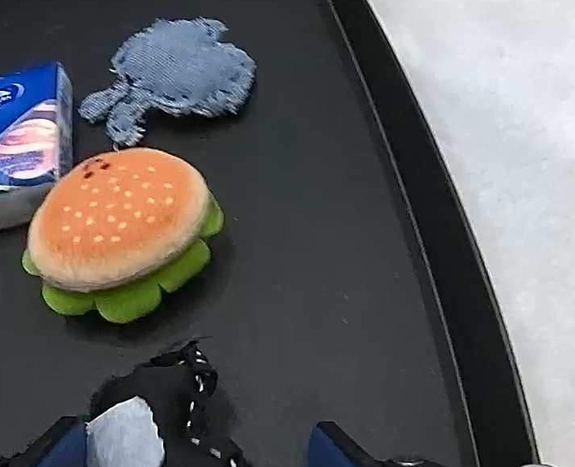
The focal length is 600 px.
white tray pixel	not in frame
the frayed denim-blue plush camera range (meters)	0.231
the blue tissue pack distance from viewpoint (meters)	0.205
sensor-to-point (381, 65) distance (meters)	0.221
